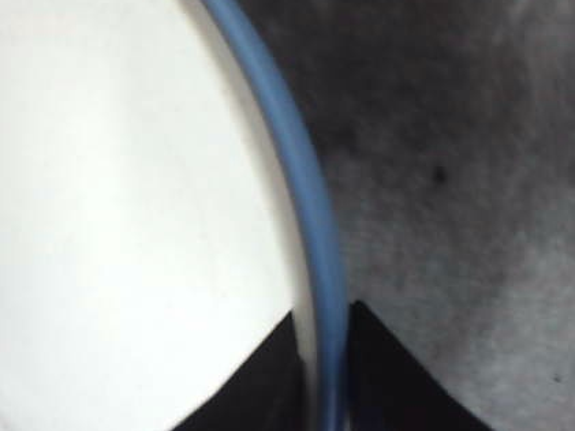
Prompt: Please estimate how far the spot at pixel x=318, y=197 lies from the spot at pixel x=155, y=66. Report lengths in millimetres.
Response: 55

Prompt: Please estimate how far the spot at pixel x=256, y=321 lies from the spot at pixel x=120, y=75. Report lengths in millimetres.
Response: 70

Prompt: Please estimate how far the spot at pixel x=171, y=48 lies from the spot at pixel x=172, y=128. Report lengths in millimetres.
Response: 20

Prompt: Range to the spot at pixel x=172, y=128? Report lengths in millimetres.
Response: 153

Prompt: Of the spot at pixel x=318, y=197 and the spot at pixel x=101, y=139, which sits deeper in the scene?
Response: spot at pixel x=101, y=139

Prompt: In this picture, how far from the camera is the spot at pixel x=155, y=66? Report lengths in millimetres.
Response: 149

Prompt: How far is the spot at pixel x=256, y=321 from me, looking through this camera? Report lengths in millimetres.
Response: 151

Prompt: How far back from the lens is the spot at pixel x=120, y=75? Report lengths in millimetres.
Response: 156

